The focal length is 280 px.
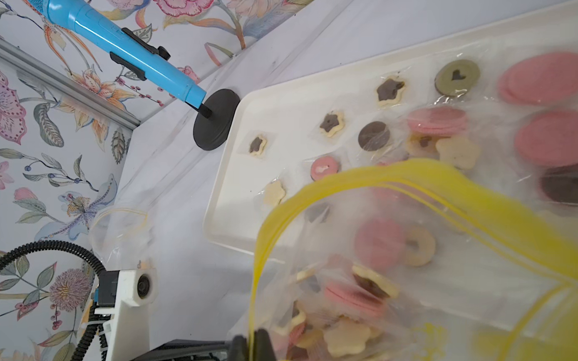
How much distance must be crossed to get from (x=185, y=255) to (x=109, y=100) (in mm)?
532

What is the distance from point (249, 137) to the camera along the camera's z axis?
16.70 inches

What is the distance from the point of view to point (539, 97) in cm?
23.2

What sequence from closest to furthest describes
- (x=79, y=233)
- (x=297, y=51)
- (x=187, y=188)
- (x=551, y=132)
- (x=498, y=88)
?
(x=551, y=132) < (x=498, y=88) < (x=297, y=51) < (x=187, y=188) < (x=79, y=233)

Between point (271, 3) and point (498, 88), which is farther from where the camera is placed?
point (271, 3)

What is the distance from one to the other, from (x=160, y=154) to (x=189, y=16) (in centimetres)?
26.6

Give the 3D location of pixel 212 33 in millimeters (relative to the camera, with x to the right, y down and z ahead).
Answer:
(-154, -268, 547)

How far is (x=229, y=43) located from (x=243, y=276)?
1.433ft

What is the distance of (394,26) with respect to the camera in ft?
1.18

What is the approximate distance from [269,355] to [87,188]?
780 millimetres

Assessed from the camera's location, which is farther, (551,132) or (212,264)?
(212,264)

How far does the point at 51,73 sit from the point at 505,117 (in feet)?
2.78

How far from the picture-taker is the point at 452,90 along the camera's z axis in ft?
0.90

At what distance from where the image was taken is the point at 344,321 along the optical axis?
21.4 centimetres

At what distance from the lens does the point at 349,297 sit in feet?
0.73

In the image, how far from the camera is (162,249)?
1.519ft

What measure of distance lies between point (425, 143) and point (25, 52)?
2.706ft

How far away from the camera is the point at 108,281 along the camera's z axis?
223mm

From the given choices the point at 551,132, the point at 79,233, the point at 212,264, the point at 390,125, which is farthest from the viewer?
the point at 79,233

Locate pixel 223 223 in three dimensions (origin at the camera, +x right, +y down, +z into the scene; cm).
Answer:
(-9.8, 5.8, 39.3)

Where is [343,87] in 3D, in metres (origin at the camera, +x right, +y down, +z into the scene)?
(0.061, -0.102, 0.356)

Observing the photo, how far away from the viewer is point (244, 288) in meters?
0.34

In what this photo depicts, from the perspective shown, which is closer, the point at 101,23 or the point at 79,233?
the point at 101,23
